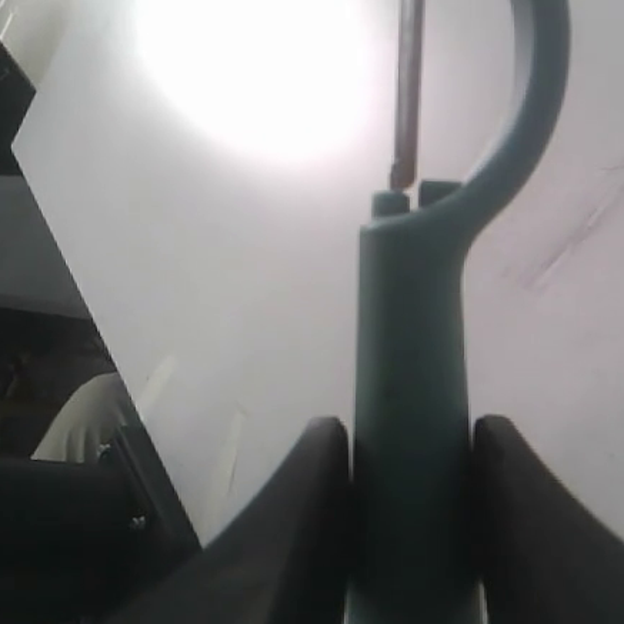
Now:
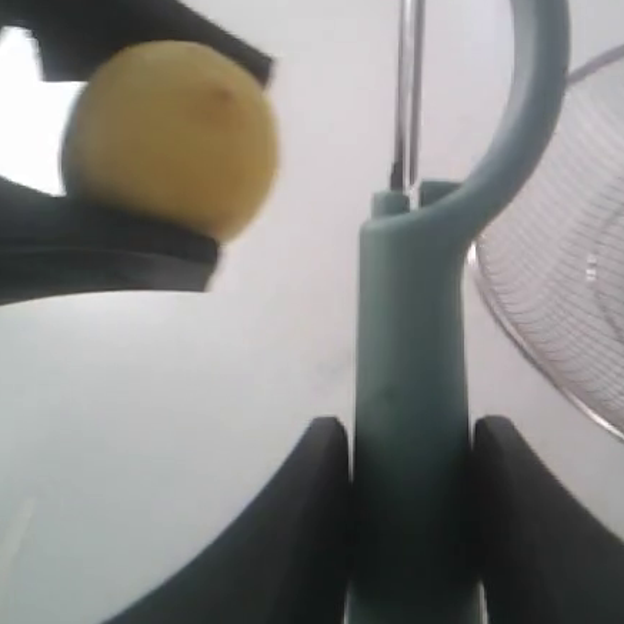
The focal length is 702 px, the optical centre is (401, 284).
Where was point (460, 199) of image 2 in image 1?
moved
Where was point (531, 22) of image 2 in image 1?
moved
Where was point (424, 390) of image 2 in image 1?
moved
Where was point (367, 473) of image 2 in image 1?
on the gripper
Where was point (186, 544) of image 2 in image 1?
hidden
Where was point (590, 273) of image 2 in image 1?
out of view
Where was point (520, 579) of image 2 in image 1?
on the gripper
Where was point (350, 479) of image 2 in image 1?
on the gripper
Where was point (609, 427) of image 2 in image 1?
out of view
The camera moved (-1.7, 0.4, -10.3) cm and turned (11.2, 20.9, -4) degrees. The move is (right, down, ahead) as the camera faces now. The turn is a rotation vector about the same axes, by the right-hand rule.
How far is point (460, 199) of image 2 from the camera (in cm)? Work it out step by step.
Match in image 1: it moved, so can't triangulate
Estimated depth ≈ 11.9 cm
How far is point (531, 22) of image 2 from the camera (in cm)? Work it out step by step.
Match in image 1: it moved, so can't triangulate
Estimated depth ≈ 12.5 cm
